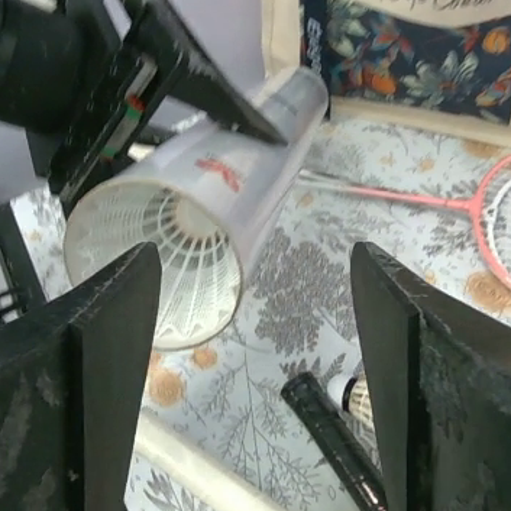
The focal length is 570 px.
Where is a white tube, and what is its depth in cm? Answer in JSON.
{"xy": [162, 448], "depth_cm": 38.3}
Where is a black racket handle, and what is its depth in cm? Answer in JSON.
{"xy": [301, 393], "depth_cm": 41.6}
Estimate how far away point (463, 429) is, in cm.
6.9
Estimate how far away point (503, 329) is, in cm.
8.8
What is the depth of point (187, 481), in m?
0.37
